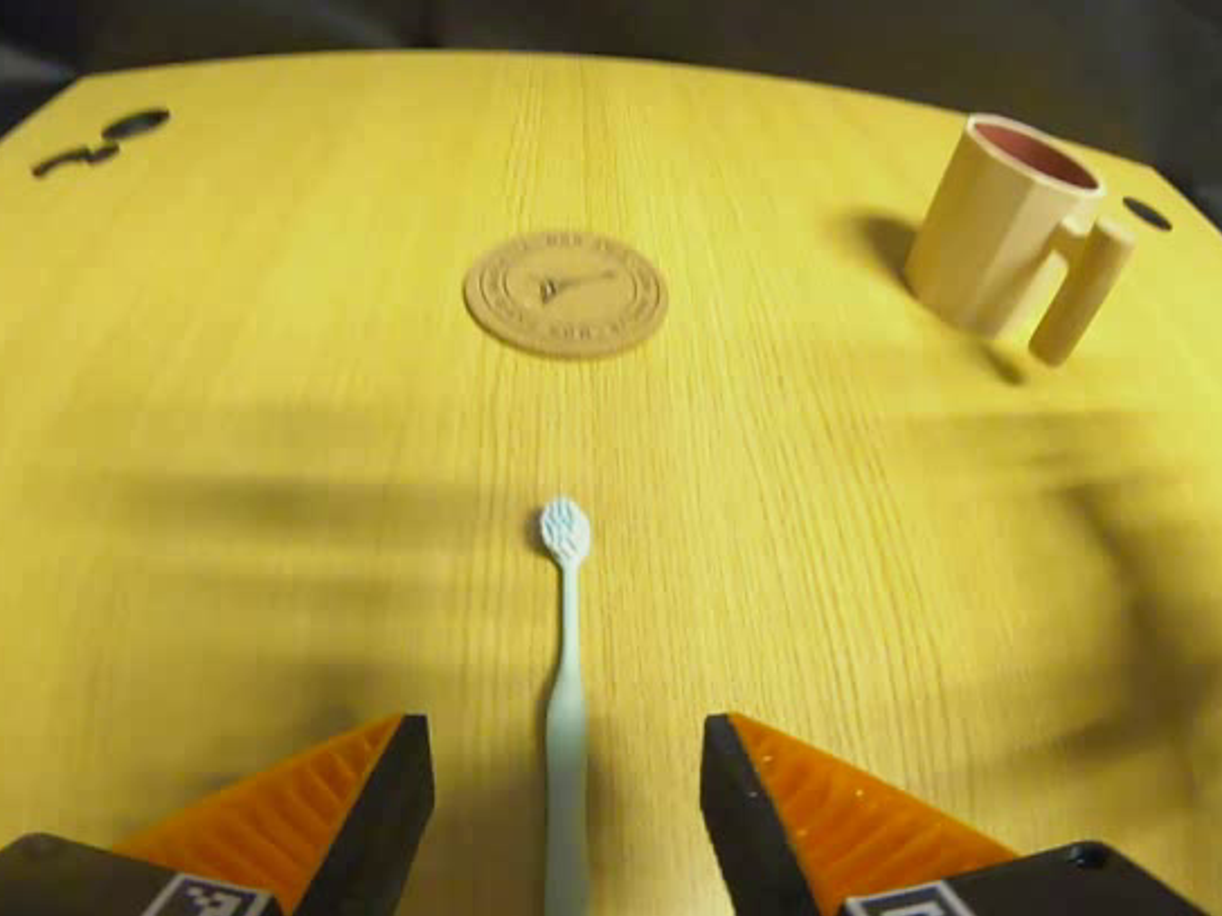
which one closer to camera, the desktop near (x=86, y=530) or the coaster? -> The desktop.
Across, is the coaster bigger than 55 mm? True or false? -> True.
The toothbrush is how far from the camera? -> 173 mm.
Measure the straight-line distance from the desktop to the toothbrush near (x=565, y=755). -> 177 mm.
